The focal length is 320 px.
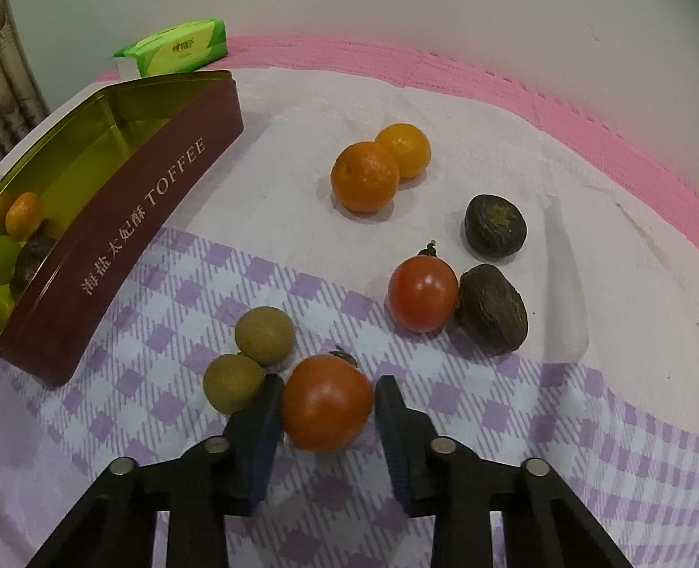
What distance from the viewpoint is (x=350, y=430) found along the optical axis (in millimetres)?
97

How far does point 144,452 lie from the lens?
0.327 feet

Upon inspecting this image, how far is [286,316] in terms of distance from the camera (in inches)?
4.78

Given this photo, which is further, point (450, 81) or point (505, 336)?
point (450, 81)

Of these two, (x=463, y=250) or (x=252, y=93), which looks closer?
(x=463, y=250)

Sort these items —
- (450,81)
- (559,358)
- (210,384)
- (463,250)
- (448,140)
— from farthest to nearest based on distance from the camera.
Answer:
1. (450,81)
2. (448,140)
3. (463,250)
4. (559,358)
5. (210,384)

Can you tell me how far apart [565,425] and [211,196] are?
222 millimetres

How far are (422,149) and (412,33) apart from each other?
30.8cm

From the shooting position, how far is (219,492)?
0.058m

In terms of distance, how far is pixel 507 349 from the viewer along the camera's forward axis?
118 mm

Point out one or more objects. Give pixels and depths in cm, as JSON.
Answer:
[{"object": "green tissue pack", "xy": [175, 47], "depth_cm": 27.3}, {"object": "red tomato", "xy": [327, 403], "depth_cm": 9.4}, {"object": "maroon tin", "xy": [138, 218], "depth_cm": 14.5}, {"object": "dark wrinkled fruit", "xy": [492, 308], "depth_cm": 11.7}]

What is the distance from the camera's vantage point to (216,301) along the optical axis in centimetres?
14.1

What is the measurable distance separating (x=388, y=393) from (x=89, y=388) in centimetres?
13.7

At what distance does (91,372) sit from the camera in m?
0.115

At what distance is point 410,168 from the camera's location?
0.178 metres

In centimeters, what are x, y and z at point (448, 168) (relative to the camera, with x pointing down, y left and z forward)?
(-7.9, -6.8, 20.5)

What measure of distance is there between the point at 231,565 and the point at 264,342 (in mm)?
91

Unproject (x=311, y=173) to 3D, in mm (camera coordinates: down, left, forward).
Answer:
(-69, 23, 193)
